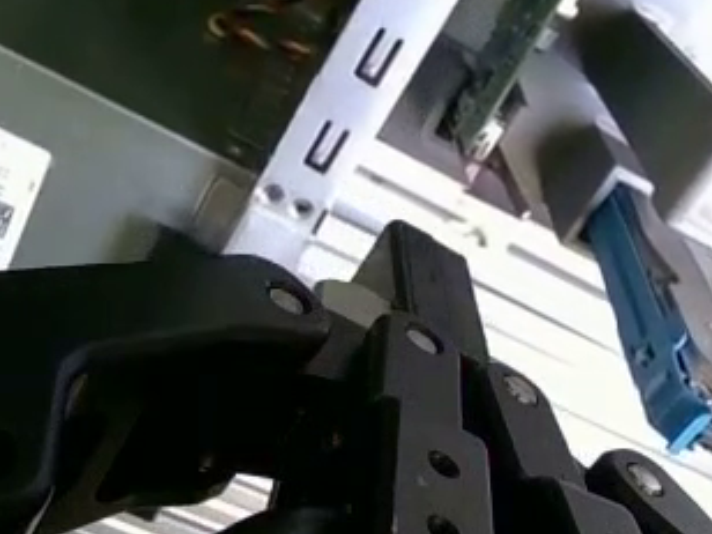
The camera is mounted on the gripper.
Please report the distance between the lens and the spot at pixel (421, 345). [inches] 4.7 in
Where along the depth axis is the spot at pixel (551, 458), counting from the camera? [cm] 11.0 cm
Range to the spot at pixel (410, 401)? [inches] 4.0 in
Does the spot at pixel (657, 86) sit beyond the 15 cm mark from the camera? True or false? True
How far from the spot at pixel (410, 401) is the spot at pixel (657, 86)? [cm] 21.6 cm
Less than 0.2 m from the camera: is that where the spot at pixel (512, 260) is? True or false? False
